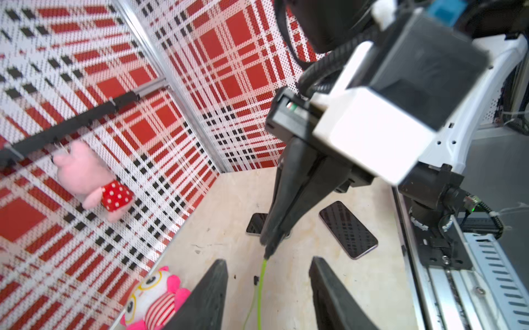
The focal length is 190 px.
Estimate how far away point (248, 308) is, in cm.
41.1
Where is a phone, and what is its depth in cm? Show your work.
Location: (357, 239)
Endpoints: (336, 238), (359, 220)
Size in pixels = sqrt((359 - 336)^2 + (238 - 220)^2) = 29 px
True size ≈ 7.0 cm
Depth = focal length * true size / size in pixels = 190 * 7.0 / 29 = 45.9 cm
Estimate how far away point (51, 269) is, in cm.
45.9
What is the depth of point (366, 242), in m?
0.413
